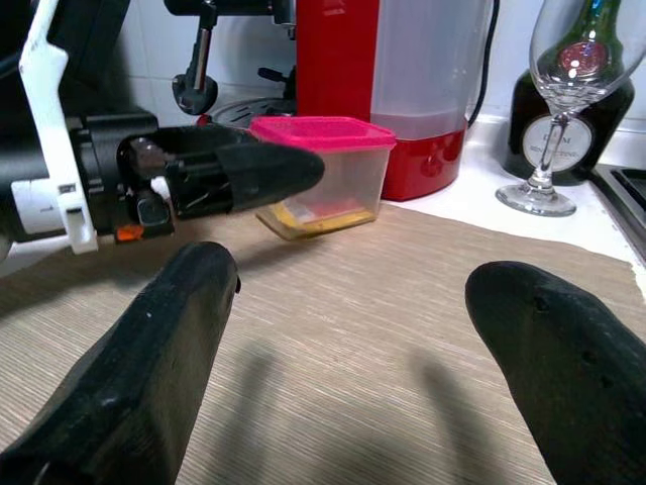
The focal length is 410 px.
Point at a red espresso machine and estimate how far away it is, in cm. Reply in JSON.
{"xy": [394, 65], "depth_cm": 30.8}
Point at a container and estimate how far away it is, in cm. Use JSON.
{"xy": [353, 147], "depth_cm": 26.2}
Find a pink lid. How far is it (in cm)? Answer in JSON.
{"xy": [317, 133], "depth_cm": 27.1}
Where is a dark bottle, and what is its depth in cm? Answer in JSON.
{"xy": [588, 133], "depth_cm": 37.6}
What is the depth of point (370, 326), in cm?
20.2
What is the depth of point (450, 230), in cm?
30.2
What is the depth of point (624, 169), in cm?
42.0
